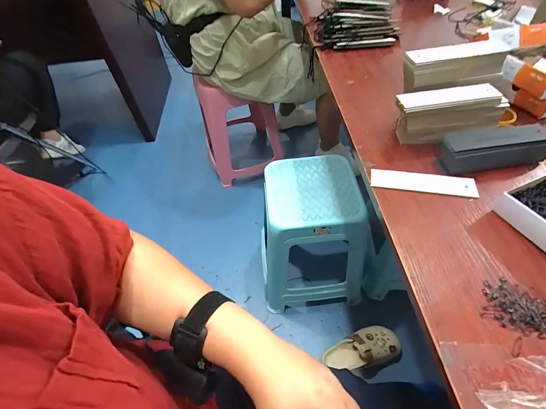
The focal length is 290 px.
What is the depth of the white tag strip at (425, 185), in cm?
36.1
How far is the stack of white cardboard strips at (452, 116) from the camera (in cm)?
39.1
